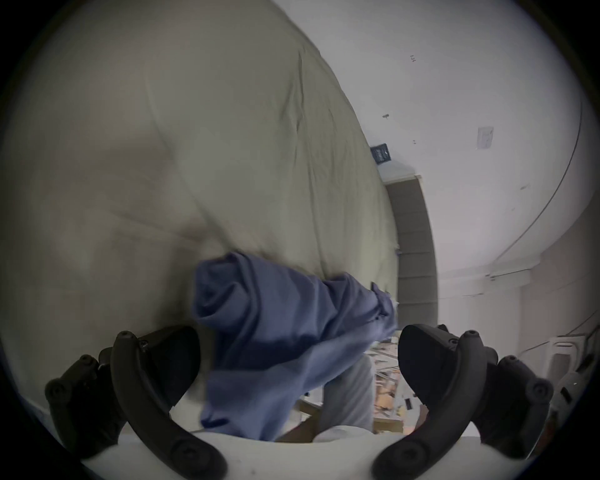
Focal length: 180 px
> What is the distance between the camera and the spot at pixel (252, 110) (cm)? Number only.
13.9
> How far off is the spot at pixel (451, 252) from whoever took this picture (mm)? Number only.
2509
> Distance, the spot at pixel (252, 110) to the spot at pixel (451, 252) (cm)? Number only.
372.6
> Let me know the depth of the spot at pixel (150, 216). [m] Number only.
0.070
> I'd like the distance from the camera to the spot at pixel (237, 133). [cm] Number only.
12.4
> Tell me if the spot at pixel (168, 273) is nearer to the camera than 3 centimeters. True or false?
false
